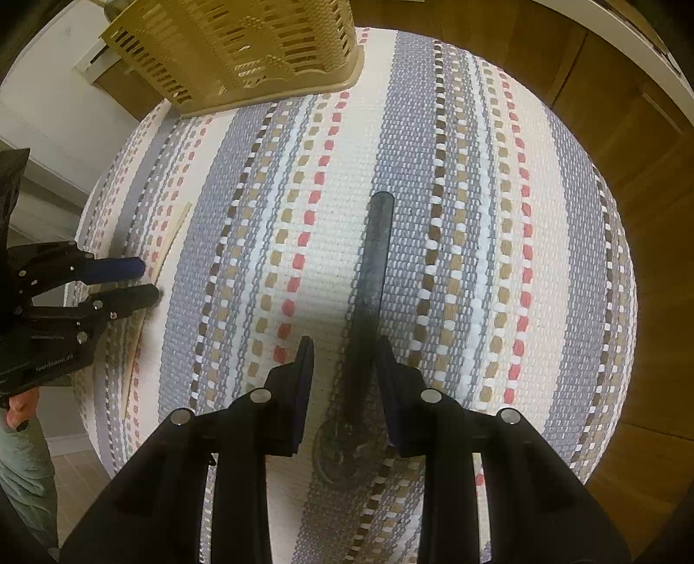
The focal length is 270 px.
The wooden utensil near column 174, row 234 and the dark utensil near column 373, row 269: which is further from the camera?
Answer:
wooden utensil
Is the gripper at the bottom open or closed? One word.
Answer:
Open
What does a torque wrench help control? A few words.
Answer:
How tightly a bolt is turned
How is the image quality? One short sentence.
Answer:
The image is a little soft, but the main objects are clear.
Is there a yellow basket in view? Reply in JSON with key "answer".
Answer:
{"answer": "yes"}
